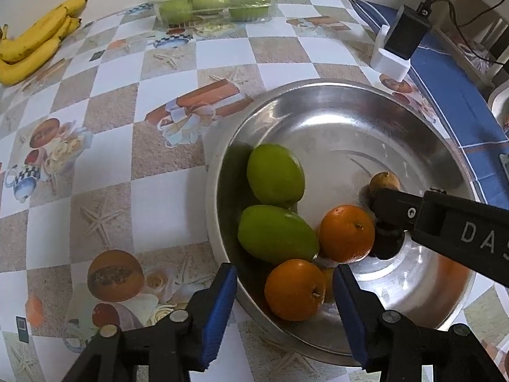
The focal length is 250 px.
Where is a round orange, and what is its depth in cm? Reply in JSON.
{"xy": [295, 290], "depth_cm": 13.0}
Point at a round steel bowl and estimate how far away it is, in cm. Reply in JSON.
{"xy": [358, 97], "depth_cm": 21.6}
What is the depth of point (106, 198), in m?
0.17
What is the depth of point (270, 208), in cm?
15.8
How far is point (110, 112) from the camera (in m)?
0.20
